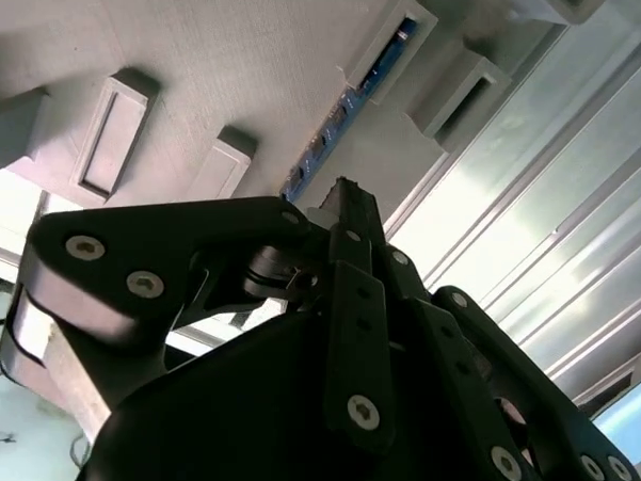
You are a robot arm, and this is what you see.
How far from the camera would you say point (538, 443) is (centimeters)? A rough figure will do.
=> 9 cm
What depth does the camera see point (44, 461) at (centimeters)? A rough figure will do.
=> 160 cm
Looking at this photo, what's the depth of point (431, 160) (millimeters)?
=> 195 mm
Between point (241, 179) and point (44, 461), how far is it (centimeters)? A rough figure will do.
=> 193 cm
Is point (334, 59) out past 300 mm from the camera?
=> No
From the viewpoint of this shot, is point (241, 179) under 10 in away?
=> Yes
